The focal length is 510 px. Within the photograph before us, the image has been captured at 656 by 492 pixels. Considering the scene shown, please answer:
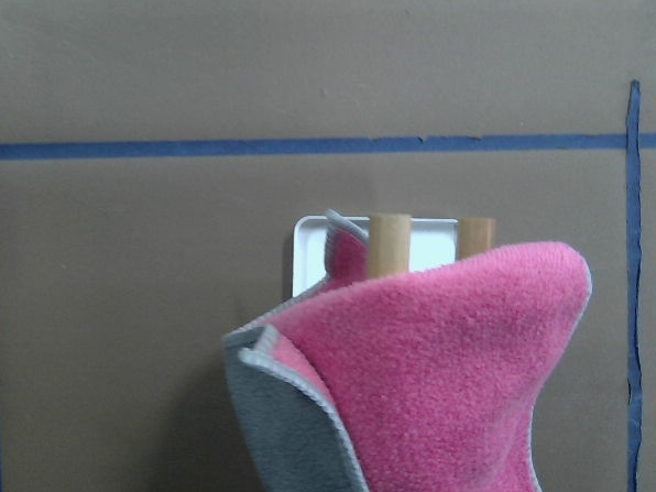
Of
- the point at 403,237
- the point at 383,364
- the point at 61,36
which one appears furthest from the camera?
the point at 61,36

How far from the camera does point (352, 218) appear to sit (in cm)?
31.4

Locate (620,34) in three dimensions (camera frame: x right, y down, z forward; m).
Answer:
(0.184, -0.133, 0.323)

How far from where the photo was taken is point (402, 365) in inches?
7.15

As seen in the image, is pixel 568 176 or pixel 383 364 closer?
pixel 383 364

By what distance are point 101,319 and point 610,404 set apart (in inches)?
12.74

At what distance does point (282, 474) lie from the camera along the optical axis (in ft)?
0.639

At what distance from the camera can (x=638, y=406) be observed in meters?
0.327

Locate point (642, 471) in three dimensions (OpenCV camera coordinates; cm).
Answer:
(20.3, 14.6, 32.7)

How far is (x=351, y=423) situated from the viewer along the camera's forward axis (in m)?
0.182

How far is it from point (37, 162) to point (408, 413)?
0.261 m

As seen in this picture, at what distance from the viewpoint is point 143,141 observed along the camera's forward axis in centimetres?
30.9

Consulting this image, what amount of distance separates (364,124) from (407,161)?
0.035 m

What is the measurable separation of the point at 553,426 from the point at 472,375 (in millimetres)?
177

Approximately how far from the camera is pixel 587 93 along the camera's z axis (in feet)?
1.059

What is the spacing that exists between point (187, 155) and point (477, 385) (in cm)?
21.3

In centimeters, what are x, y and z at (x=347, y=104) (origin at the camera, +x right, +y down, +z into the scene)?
(1.2, -8.7, 31.5)

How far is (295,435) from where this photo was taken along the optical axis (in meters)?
0.186

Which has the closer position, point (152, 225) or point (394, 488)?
point (394, 488)

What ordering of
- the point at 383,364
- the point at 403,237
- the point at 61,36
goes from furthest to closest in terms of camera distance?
the point at 61,36 > the point at 403,237 > the point at 383,364

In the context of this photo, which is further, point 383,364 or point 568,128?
point 568,128

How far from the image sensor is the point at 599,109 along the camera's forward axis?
1.061 feet

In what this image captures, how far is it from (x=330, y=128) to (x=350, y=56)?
1.78 inches
